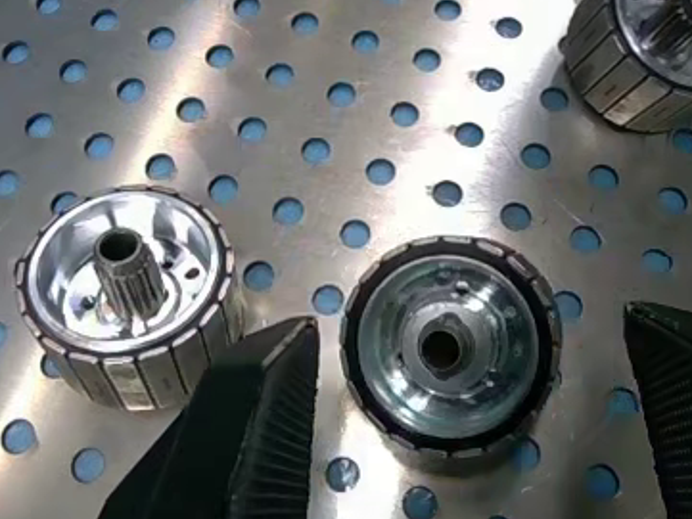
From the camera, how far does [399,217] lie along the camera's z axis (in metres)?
0.16

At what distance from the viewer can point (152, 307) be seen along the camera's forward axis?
128 millimetres

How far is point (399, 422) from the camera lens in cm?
12.4

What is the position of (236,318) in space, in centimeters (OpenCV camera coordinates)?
(-2.0, 1.1, 14.1)

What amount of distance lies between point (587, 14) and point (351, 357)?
0.09 m

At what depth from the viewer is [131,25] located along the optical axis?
18.1cm

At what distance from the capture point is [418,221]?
0.16 m

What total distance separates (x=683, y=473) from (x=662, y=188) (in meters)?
0.09

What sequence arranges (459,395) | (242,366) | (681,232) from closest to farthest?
(242,366) < (459,395) < (681,232)

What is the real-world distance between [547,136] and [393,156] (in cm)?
3.4

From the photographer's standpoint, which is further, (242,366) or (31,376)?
(31,376)

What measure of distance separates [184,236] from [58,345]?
0.03m

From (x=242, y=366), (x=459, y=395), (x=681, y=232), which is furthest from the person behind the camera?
(x=681, y=232)

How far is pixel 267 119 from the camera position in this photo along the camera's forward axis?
169mm

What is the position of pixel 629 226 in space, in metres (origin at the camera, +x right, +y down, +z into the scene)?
(0.060, -0.007, 0.155)

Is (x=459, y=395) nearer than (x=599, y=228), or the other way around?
(x=459, y=395)

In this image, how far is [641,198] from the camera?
0.16 meters

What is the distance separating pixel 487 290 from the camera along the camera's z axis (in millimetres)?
128

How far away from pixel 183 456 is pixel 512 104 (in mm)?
120

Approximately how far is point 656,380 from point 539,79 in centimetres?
9.0

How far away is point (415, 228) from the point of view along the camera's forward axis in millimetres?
158

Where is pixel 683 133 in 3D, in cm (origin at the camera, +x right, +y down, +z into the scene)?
(7.5, -2.8, 16.3)

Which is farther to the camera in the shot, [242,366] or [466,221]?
[466,221]
